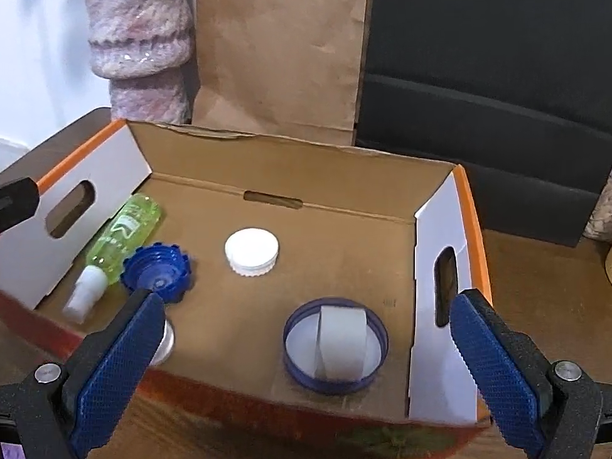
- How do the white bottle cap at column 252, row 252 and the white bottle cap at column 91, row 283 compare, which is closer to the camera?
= white bottle cap at column 91, row 283
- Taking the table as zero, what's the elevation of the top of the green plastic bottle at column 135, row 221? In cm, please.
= 3.7
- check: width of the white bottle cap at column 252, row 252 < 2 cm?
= No.
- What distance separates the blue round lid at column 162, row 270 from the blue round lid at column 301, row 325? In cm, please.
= 11.4
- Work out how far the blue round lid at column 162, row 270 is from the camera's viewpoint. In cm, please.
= 27.3
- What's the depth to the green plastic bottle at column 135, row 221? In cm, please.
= 29.0
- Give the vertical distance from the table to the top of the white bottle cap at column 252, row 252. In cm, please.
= 2.2
